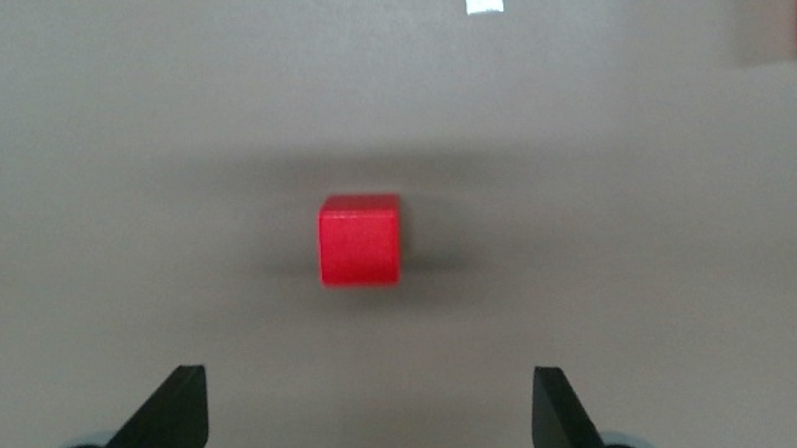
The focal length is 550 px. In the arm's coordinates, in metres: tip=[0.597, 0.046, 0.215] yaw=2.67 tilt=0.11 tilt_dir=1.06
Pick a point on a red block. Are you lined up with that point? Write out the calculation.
Red block: at (360, 224)
Spot straight below the gripper: (391, 214)
Error right in the image: about -0.019 m
Error up in the image: about -0.005 m
Image right, in the arm's axes = (cos(yaw), sin(yaw)) = (cos(2.67), sin(2.67)) = (-0.891, 0.454)
Image up, in the arm's axes = (-sin(yaw), cos(yaw)) = (-0.454, -0.891)
Move = error right * image right + error up * image up = -0.019 * (-0.891, 0.454) + (-0.005) * (-0.454, -0.891) = (0.019, -0.004) m
New position = tip + move = (0.597, 0.046) + (0.019, -0.004) = (0.616, 0.042) m
Distance to move = sqrt(0.019^2 + (-0.004)^2) = 0.019 m
Lined up (within 0.02 m)? 0.019 < 0.02, so yes
